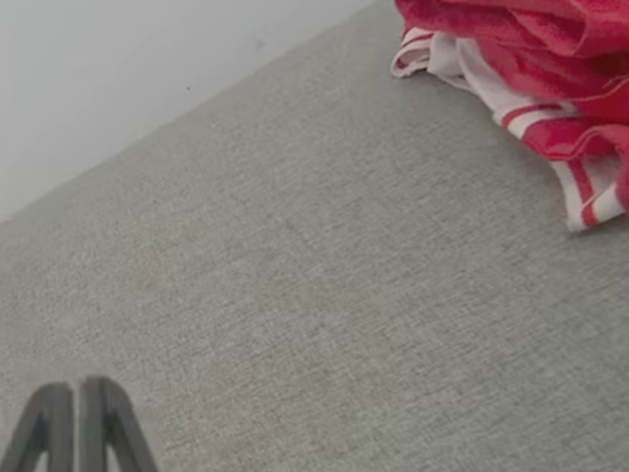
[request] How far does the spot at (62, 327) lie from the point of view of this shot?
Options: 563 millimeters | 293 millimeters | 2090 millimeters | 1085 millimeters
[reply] 293 millimeters
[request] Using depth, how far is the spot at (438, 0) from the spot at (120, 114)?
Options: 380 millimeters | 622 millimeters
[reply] 380 millimeters
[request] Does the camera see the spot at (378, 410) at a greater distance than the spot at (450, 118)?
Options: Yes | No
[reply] No
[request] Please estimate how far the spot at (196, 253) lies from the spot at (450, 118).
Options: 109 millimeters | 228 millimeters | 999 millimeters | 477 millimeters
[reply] 109 millimeters
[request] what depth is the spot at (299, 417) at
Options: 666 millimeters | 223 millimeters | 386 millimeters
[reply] 223 millimeters
